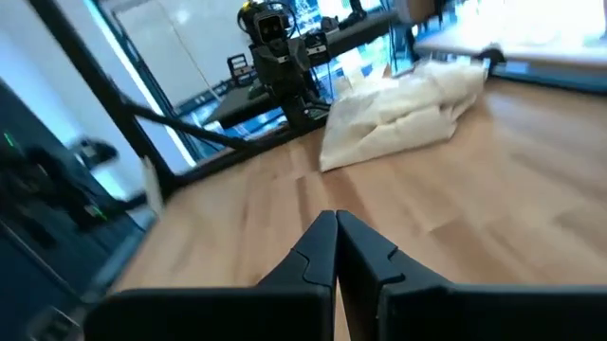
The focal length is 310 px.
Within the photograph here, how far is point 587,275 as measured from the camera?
0.214 m

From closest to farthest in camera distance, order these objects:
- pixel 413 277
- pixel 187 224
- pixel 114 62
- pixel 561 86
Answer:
pixel 413 277 < pixel 561 86 < pixel 187 224 < pixel 114 62

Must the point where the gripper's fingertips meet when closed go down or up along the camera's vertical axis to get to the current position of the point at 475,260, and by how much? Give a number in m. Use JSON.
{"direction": "down", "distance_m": 0.056}

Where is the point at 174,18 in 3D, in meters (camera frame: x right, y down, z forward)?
(-1.201, -1.393, 2.766)

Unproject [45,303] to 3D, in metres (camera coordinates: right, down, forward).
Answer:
(-1.728, 0.865, 2.007)

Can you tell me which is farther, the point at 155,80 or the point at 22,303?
the point at 155,80

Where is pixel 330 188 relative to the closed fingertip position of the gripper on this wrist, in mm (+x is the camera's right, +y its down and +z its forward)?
(24, 7, 358)

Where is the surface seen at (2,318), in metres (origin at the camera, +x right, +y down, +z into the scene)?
(-1.774, 0.852, 1.783)

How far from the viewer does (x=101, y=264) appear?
8.173 ft

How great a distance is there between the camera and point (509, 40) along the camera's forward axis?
72.6 centimetres

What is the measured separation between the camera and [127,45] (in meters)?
2.756

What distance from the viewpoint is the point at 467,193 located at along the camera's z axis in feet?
1.097

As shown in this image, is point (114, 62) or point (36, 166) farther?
point (114, 62)

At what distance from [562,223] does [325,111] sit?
563 millimetres

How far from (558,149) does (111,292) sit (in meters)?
0.632

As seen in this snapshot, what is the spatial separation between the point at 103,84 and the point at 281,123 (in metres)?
0.406

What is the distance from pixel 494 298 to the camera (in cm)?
3.5

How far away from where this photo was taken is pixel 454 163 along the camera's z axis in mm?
393

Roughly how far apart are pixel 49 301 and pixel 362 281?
2.761 metres

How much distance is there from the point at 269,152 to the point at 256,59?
0.877ft

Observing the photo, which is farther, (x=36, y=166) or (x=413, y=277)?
(x=36, y=166)

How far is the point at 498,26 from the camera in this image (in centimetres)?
86.9

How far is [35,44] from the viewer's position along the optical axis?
2533 millimetres

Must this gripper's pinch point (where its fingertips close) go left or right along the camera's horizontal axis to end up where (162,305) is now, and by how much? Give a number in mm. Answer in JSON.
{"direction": "left", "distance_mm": 27}

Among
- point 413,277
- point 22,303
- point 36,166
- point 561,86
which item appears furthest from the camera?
point 22,303

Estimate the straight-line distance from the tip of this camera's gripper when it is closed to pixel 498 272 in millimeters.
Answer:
203

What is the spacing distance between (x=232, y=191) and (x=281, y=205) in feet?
0.566
